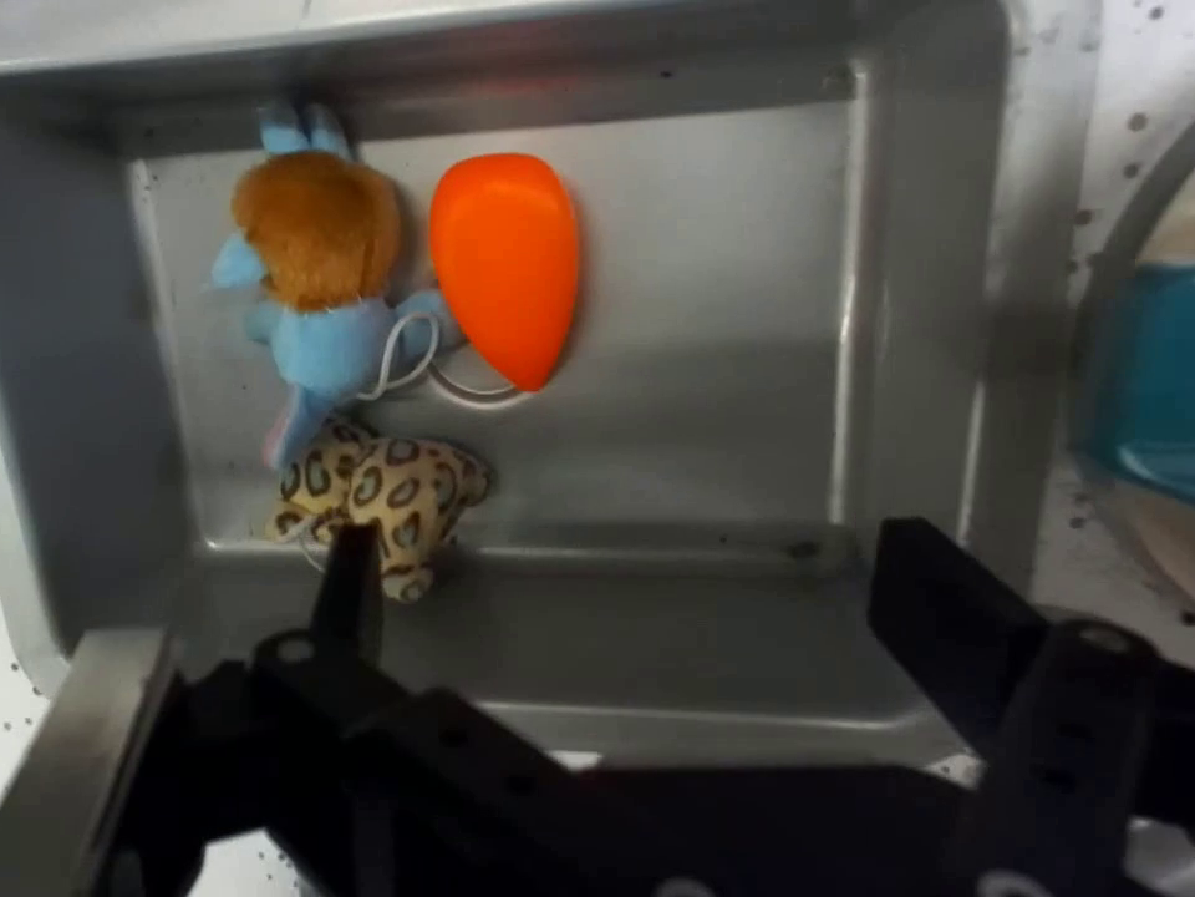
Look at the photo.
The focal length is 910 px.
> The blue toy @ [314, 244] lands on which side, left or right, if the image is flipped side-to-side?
right
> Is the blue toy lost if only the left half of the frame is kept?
no
